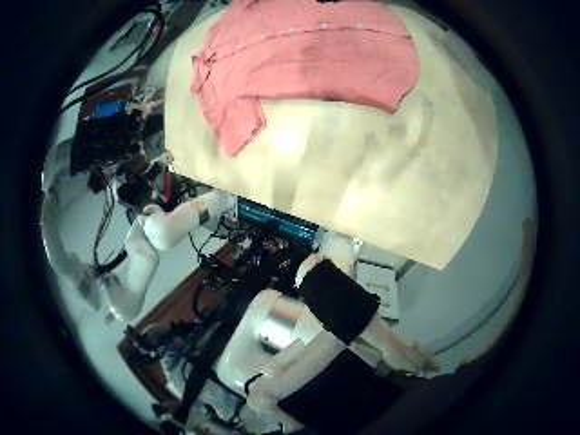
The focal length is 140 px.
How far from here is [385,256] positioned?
41.61 inches

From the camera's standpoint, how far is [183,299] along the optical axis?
109.0 centimetres

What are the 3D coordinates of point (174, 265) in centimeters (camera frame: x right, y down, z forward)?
(-140.7, 65.8, 137.3)

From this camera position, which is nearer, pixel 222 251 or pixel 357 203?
pixel 357 203

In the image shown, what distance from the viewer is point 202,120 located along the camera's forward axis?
1.179 ft

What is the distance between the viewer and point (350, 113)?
0.211 m

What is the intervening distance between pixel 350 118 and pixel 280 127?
0.155 metres

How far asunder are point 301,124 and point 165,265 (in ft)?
6.854

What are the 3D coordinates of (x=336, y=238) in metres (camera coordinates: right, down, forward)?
(0.131, 0.063, 0.339)

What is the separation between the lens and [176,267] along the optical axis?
135.8 cm

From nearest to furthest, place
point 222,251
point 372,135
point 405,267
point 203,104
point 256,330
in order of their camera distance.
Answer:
1. point 256,330
2. point 372,135
3. point 203,104
4. point 405,267
5. point 222,251

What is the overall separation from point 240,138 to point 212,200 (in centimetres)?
23.7

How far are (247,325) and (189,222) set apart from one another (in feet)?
1.110

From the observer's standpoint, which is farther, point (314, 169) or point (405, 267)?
point (405, 267)

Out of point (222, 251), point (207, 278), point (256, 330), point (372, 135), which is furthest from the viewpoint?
point (222, 251)

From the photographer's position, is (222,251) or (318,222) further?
(222,251)

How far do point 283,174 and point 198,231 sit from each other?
2.156 metres

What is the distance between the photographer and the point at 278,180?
352mm

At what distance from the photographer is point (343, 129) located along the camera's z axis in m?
0.233

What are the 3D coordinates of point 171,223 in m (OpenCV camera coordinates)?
(-0.329, 0.029, 0.322)

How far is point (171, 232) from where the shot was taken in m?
0.316

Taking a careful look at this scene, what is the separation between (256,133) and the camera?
1.017 ft

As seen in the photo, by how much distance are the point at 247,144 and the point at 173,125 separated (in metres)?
0.468
